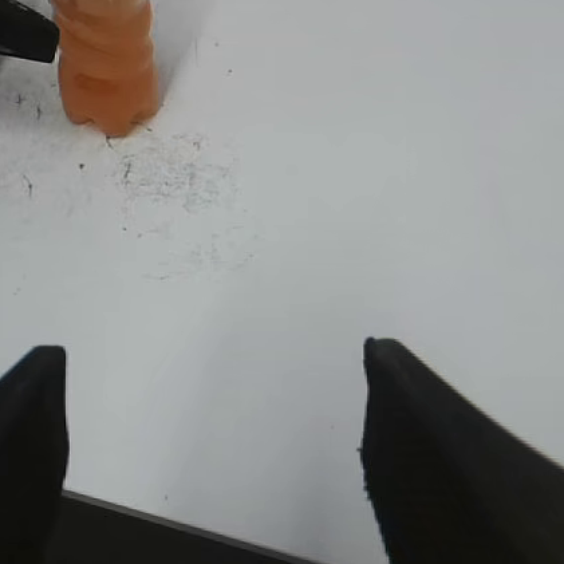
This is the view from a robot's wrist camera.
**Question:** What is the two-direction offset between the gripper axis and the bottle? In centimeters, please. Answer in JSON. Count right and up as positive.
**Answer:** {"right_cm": -5.6, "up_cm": 2.5}

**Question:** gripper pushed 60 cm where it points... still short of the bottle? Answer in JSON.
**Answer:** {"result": false}

